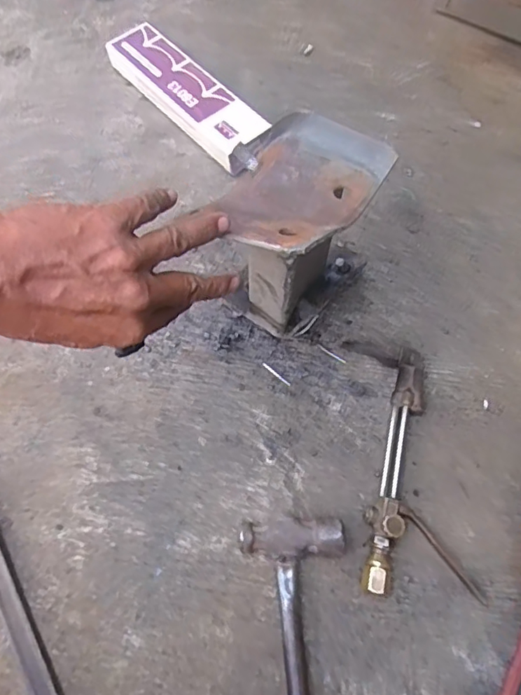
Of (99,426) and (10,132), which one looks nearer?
(99,426)

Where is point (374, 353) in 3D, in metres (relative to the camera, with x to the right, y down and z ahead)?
(0.136, 0.007, 0.617)

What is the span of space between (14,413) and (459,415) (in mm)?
520

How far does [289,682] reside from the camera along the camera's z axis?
0.483 metres

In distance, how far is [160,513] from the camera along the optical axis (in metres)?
0.563

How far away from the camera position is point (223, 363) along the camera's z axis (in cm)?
63.3

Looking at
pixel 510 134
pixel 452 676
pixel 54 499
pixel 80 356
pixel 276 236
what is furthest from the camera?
pixel 510 134

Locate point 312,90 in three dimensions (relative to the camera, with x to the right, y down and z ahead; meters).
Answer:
(0.081, -0.396, 0.804)

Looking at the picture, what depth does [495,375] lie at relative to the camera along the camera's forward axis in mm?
619

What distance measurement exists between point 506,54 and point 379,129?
0.916 feet

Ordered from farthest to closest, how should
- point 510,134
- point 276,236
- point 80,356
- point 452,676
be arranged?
point 510,134 > point 80,356 > point 452,676 > point 276,236

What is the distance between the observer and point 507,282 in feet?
2.199

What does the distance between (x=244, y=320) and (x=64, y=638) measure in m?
0.391

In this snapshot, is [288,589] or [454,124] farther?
[454,124]

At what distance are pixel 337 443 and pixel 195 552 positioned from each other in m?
0.194

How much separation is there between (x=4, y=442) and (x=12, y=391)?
62 mm

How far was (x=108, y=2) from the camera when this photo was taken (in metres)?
0.919

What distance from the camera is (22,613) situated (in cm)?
51.8

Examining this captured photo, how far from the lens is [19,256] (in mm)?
263

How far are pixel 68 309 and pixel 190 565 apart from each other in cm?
36.0

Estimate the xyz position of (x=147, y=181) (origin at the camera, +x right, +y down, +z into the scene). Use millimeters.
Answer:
(-163, -239, 752)

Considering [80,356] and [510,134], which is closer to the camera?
[80,356]

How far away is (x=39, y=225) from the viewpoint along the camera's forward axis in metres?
0.267
